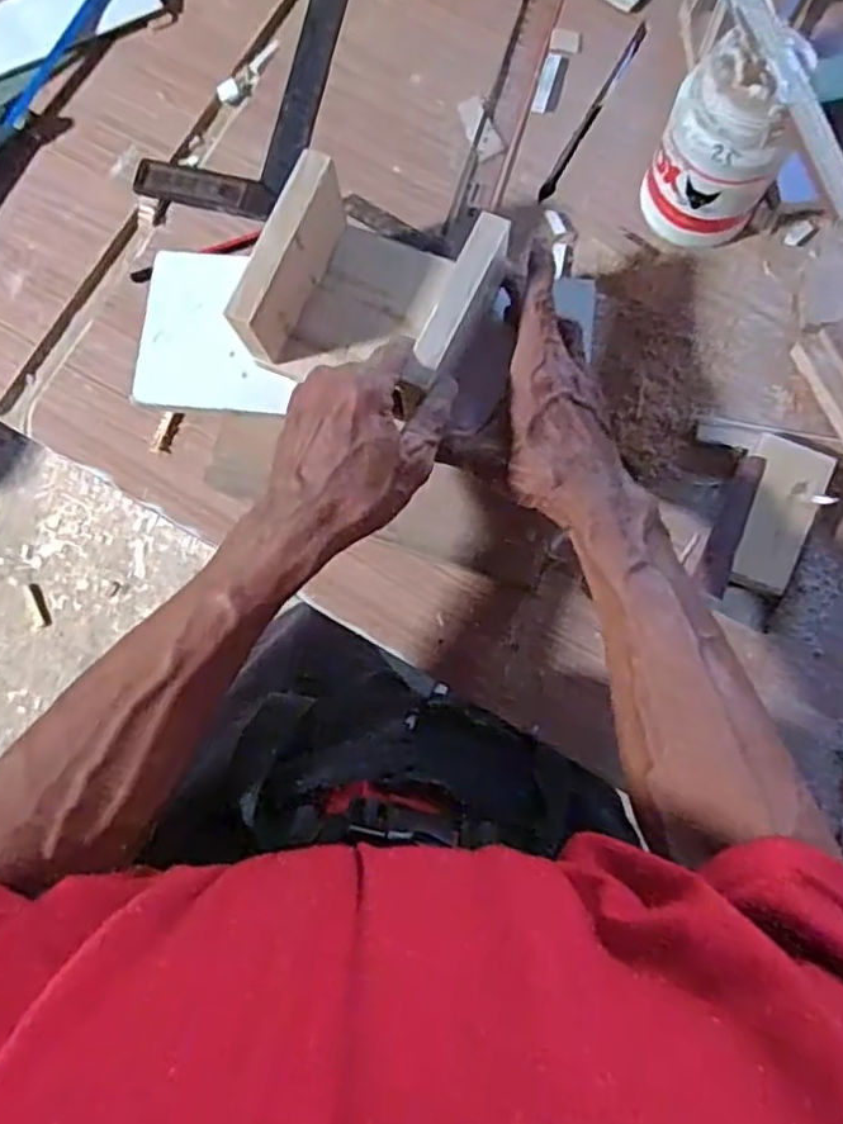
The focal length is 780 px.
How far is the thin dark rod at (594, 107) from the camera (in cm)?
59.5
